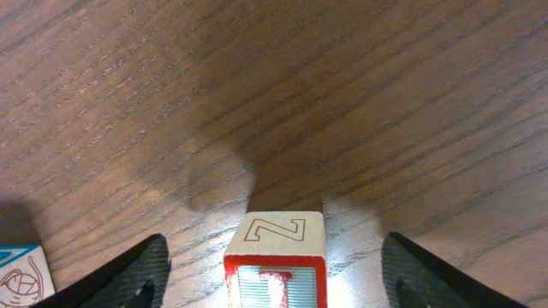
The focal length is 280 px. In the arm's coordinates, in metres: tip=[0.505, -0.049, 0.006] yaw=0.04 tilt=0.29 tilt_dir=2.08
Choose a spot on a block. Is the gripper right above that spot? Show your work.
Block: at (275, 253)
Spot straight below the gripper: (270, 254)
Error right in the picture ≈ 0.003 m
Error up in the picture ≈ 0.009 m
Picture right, in the arm's axes = (cos(yaw), sin(yaw)) = (cos(0.04), sin(0.04)) = (0.999, 0.040)
Picture up, in the arm's axes = (-sin(yaw), cos(yaw)) = (-0.040, 0.999)
Move = error right × picture right + error up × picture up = 0.003 × (0.999, 0.040) + 0.009 × (-0.040, 0.999) = (0.003, 0.009) m
Goal = tip + move = (0.505, -0.049) + (0.003, 0.009) = (0.508, -0.040) m
Distance to move = √(0.003² + 0.009²) = 0.009 m
Lined up (within 0.02 m)? 0.009 < 0.02, so yes
